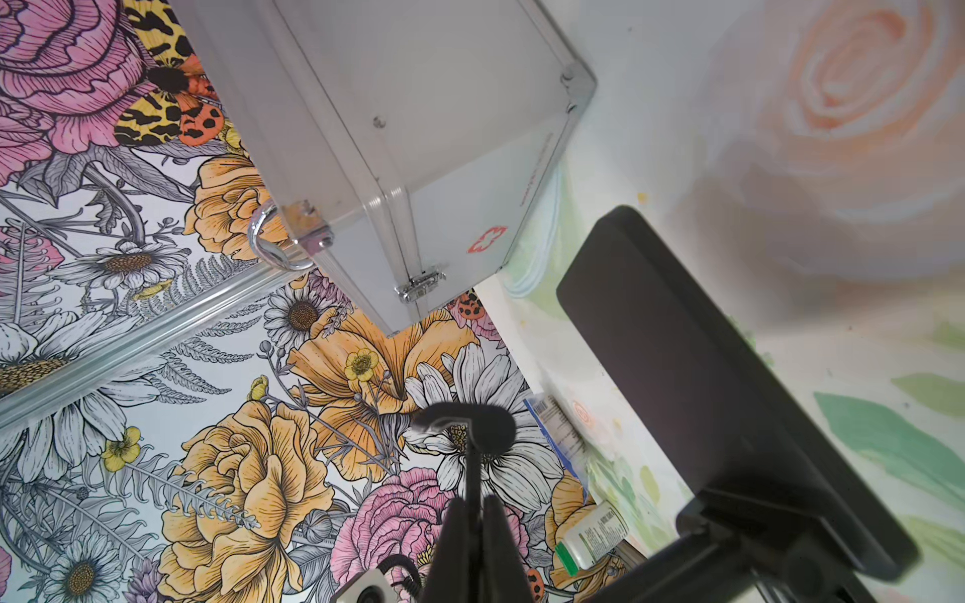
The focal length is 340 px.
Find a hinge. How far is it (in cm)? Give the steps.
Position in the image: (423, 283)
Edge pixels: (399, 298), (443, 272)
Size in pixels = sqrt((443 - 399)^2 + (298 - 272)^2) = 51 px
Real size ≈ 3.7 cm
Depth = focal length * real size / size in pixels = 340 * 3.7 / 51 = 24.7 cm
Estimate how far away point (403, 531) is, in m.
0.607
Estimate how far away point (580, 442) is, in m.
0.472
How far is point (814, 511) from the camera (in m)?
0.098
